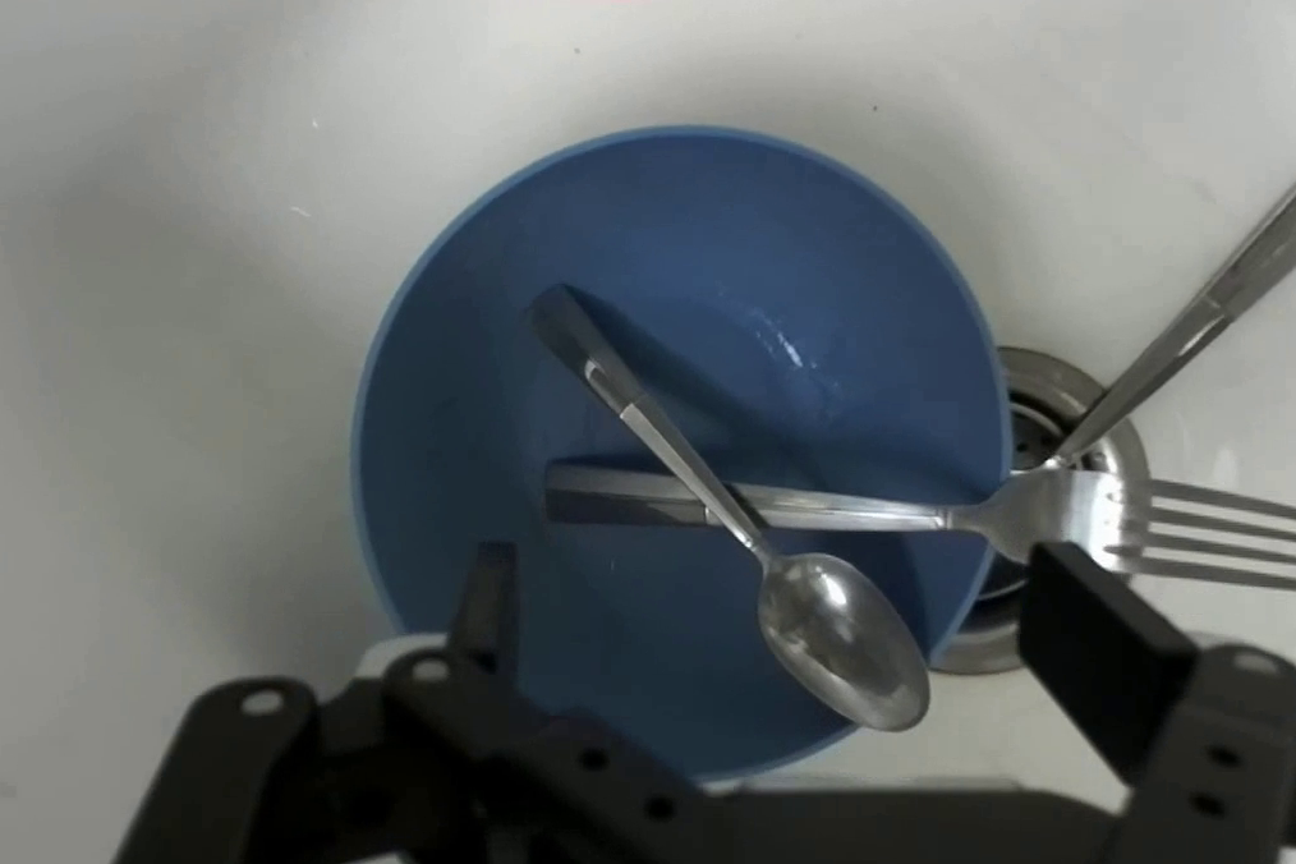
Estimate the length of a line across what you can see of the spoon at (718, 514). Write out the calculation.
Physical size ≈ 15.8 cm
Edges: (531, 328), (921, 717)
Size in the image = √((921 − 531)² + (717 − 328)²) = 551 px
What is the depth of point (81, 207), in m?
0.260
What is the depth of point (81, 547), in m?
0.256
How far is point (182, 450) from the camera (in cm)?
27.9
